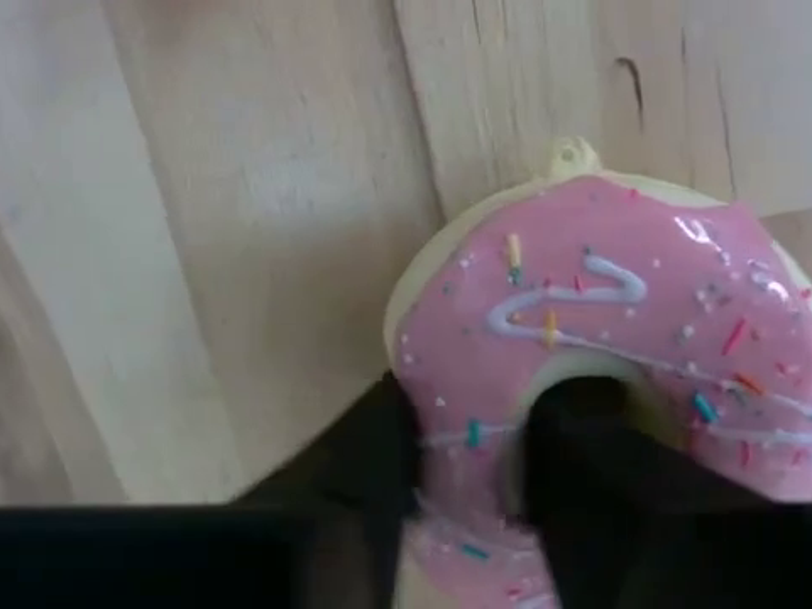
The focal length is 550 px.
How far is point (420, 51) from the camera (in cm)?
10.4
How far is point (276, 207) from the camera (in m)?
0.12
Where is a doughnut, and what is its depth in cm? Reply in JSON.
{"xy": [599, 276], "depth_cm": 7.8}
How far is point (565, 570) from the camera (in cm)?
7.7
